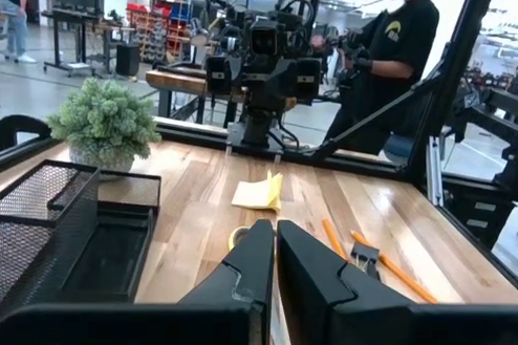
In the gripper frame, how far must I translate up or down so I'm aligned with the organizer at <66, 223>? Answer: It's 2.8 in down.
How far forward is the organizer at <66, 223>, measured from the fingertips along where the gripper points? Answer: Roughly 5.6 in ahead of the tips.
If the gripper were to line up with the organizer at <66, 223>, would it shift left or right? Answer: That's left.
